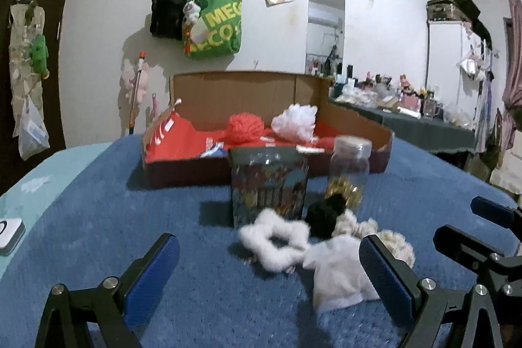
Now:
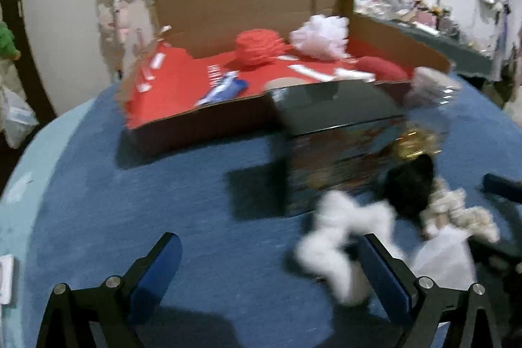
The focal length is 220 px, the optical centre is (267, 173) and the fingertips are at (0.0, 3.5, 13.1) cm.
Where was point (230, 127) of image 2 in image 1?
[211, 176]
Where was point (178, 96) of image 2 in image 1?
[180, 152]
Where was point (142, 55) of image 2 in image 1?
[159, 118]
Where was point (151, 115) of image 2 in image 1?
[161, 157]
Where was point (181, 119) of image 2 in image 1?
[180, 163]
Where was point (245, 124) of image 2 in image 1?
[220, 175]
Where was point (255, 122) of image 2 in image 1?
[226, 175]
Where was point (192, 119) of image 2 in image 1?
[187, 164]
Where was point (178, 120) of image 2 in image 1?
[178, 163]
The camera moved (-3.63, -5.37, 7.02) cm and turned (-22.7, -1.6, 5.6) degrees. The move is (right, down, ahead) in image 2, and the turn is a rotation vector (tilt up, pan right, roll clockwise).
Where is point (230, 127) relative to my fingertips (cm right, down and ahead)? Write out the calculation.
Same point in image 1: (211, 176)
Lens distortion: small
With the camera's turn undone = (211, 176) rotated by (22.7, 1.6, -5.6) degrees = (210, 91)
Disparity in y = 91 - 127 = -36 px
Pixels from centre = 91 - 173 = -82 px
Depth = (focal length · move down - pixels from centre · move ahead) / disparity = (220 · (-5.37) - (-82) · 7.02) / (-36) = (-1181.4 - (-575.64)) / (-36) = -605.76 / (-36) = 16.8 cm
Right of the camera = (x - centre x) · depth / focal length = (230 - 267) · 16.8 / 220 = -2.8 cm
Down from the camera = (y - centre y) · depth / focal length = (127 - 173) · 16.8 / 220 = -3.5 cm
From the fingertips = (right, down, depth) - fingertips = (-2.8, -3.5, 16.8) - (0.0, 3.5, 13.1) = (-2.8, -7.0, 3.7) cm
If I closed now, would that point be between the fingertips? no
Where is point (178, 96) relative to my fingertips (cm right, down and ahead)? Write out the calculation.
Same point in image 1: (180, 152)
Lens distortion: too large to triangulate
Estimated depth ≈ 21.8 cm
Right of the camera ≈ -9.9 cm
Down from the camera ≈ -8.6 cm
From the fingertips = (right, down, depth) - fingertips = (-9.9, -8.6, 21.8) - (0.0, 3.5, 13.1) = (-9.9, -12.1, 8.7) cm
If I closed now, would that point be between the fingertips? no
